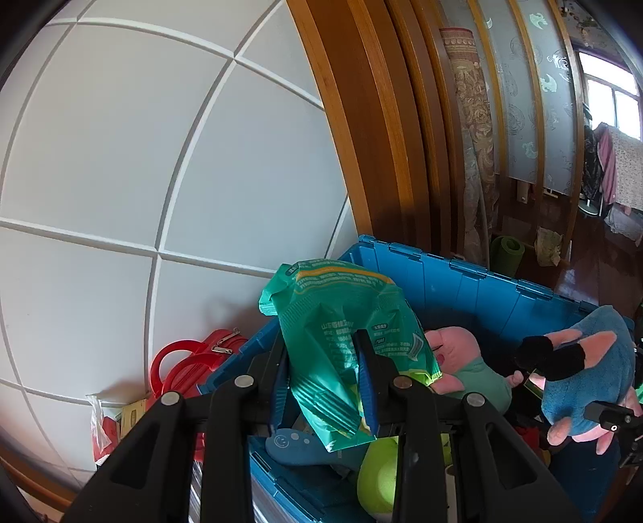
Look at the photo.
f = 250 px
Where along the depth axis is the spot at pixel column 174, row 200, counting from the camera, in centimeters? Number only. 39.1
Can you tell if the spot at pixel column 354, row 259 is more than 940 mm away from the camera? no
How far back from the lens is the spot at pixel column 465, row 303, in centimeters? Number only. 36.7
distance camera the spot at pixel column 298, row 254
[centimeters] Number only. 61.6
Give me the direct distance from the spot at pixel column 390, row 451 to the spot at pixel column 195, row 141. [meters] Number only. 0.558
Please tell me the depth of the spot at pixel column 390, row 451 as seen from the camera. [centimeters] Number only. 20.1
